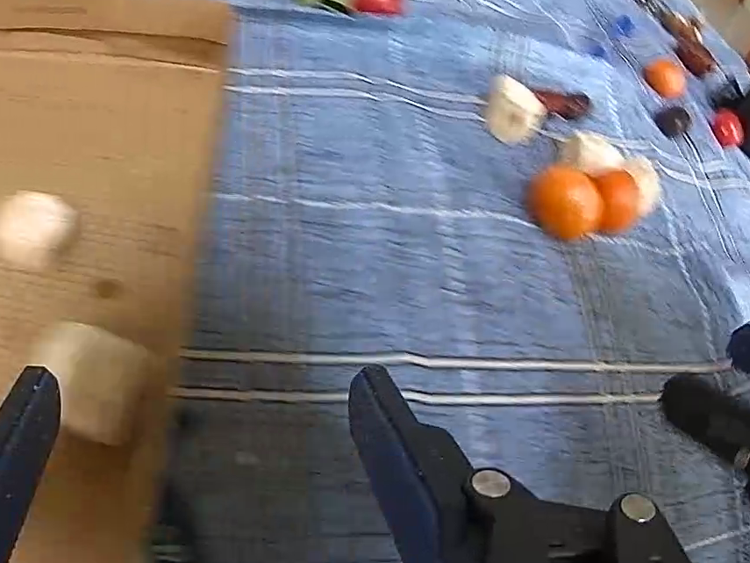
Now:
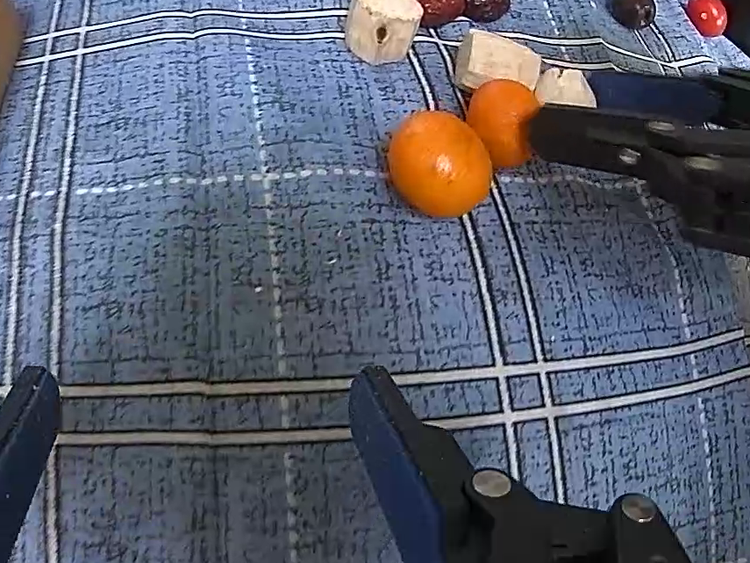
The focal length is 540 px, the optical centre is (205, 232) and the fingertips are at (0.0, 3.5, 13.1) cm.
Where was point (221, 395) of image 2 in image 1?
[429, 366]
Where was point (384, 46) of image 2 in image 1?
[514, 131]
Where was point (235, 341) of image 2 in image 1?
[435, 327]
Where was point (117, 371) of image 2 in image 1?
[352, 344]
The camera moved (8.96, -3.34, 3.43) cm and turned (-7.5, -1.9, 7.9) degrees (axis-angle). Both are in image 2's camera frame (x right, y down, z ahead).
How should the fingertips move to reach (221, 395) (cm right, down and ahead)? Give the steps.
In image 1: (429, 366)
Lens distortion: too large to triangulate
Depth ≈ 15.2 cm
Right of the camera = (x - centre x) * depth / focal length = (221 - 205) * 15.2 / 540 = 0.5 cm
Down from the camera = (y - centre y) * depth / focal length = (395 - 232) * 15.2 / 540 = 4.6 cm
From the fingertips = (right, down, depth) - fingertips = (0.5, 4.6, 15.2) - (0.0, 3.5, 13.1) = (0.5, 1.1, 2.1) cm
Would closing now pinch that exact spot? no
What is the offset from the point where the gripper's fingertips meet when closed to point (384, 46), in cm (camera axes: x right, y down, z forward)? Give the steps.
In image 1: (514, 131)
Lens distortion: too large to triangulate
Depth ≈ 19.6 cm
Right of the camera ≈ 7.1 cm
Down from the camera ≈ -7.3 cm
From the fingertips = (right, down, depth) - fingertips = (7.1, -7.3, 19.6) - (0.0, 3.5, 13.1) = (7.1, -10.8, 6.5) cm
Would closing now pinch that exact spot? no
